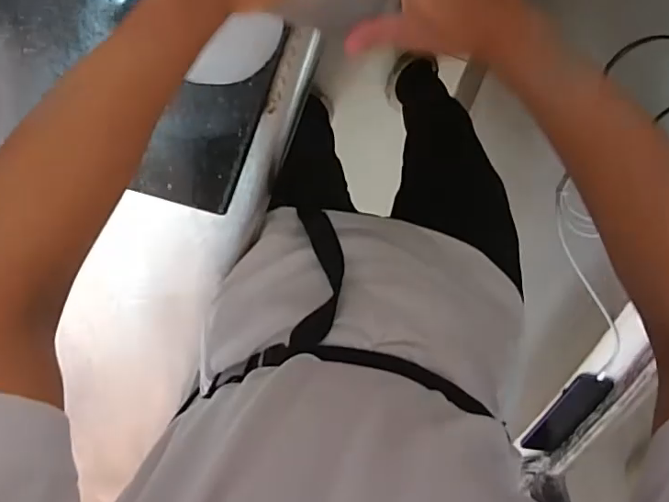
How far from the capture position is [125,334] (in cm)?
59.3

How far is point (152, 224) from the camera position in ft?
1.735

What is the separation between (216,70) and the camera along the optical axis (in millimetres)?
425

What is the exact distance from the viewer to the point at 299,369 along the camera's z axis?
15.15 inches

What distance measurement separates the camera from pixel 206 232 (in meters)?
0.535

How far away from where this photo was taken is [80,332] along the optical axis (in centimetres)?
59.2

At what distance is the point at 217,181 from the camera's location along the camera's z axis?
0.479 m
